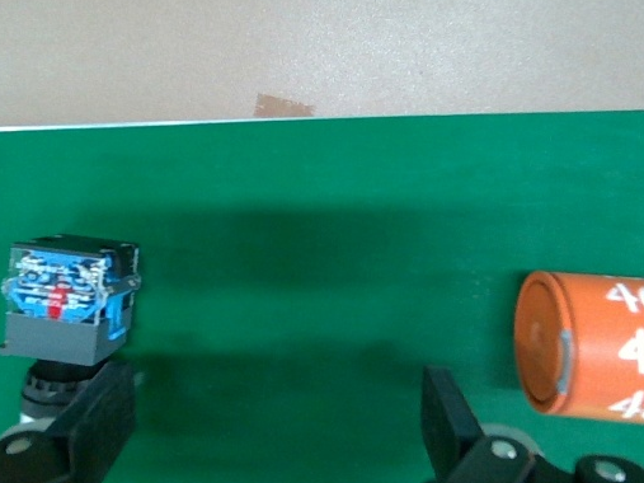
**In the gripper's own coordinates, how far up or down is the belt @ <311, 198> from its approach axis?
a. 5.8 centimetres down
b. 5.8 centimetres up**
b.

**Looking at the gripper, is the belt @ <311, 198> off to its left or its right?
a. right
b. left**
a.

**How far must you still advance to be level with the belt @ <311, 198>?
a. 3.2 centimetres
b. 2.1 centimetres**
b.

